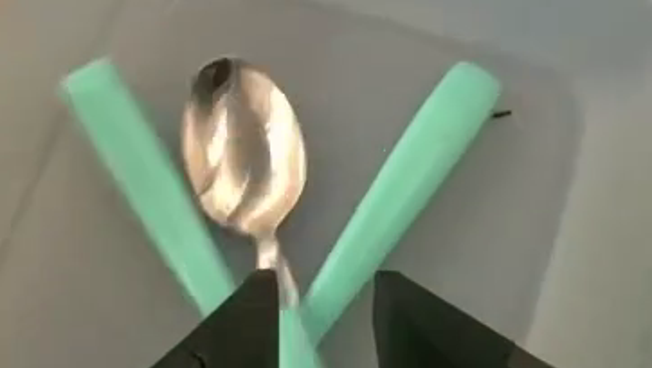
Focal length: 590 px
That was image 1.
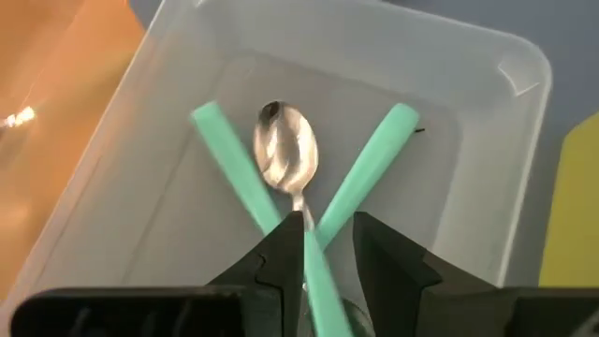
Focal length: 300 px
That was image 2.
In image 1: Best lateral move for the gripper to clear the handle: left.
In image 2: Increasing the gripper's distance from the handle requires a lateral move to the left.
